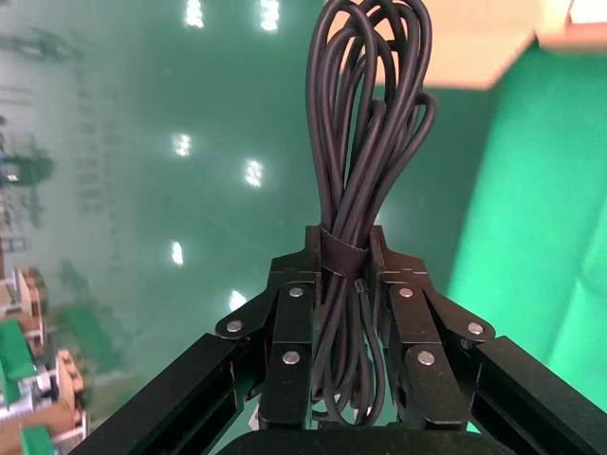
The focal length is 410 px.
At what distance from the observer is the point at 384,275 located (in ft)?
0.434

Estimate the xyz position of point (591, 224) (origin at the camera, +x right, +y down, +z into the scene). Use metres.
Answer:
(0.246, -0.003, 0.339)

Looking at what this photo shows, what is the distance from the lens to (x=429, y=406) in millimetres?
79

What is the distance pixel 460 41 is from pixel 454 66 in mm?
23

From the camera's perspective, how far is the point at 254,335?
0.354 feet

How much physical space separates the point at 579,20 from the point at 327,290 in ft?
1.072

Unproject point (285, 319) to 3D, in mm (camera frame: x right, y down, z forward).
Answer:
(-5, 24, 109)

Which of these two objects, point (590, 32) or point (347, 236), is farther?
point (590, 32)

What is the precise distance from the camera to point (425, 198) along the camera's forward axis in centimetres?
44.6

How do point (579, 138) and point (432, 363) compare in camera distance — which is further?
point (579, 138)

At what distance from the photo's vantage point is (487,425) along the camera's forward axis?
0.323ft

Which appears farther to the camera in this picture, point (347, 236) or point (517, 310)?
point (517, 310)

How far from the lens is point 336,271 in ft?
0.516

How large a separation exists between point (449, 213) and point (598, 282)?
147 millimetres

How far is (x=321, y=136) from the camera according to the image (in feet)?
0.506

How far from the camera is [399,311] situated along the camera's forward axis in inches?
4.41

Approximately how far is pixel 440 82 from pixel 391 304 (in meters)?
0.359

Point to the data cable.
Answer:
(361, 123)
